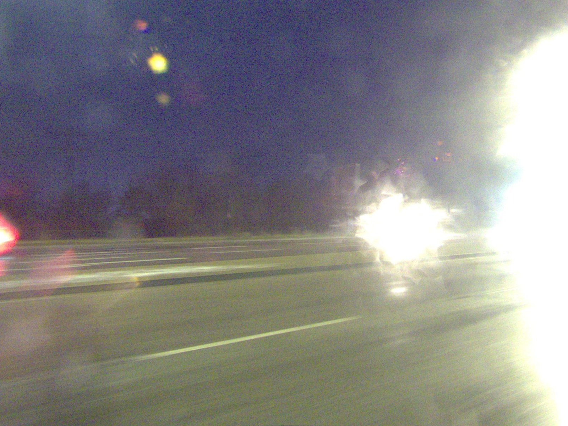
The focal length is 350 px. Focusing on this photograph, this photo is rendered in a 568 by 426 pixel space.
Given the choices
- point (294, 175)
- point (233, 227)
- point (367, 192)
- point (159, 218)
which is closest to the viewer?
point (233, 227)

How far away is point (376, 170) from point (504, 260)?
41002mm

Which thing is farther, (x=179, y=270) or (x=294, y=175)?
(x=294, y=175)

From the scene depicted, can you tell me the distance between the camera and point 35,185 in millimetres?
52187

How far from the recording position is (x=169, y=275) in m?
7.25

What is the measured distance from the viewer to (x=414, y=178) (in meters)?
50.8

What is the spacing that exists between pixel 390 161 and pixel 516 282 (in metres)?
43.1

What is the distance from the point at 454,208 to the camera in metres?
48.7

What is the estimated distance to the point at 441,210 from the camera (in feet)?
163

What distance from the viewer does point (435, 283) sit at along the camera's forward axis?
723 cm

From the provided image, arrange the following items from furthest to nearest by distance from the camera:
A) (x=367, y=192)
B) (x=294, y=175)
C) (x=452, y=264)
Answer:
(x=294, y=175)
(x=367, y=192)
(x=452, y=264)

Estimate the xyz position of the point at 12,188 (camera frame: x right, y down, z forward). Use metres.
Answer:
(-38.57, -3.37, 50.24)

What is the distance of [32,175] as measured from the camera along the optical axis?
2077 inches

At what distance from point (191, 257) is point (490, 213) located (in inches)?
1916

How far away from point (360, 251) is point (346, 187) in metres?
20.9

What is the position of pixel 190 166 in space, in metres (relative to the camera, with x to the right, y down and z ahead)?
(-10.03, -4.76, 37.50)

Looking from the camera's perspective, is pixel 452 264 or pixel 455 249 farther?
pixel 455 249

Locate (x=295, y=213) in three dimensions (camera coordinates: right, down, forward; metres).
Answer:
(1.14, 0.06, 35.30)

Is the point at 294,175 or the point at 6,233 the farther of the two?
the point at 294,175

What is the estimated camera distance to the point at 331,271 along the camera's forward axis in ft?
28.4

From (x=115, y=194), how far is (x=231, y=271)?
5481 centimetres

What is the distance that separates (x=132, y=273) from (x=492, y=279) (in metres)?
7.61

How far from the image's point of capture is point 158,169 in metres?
35.5
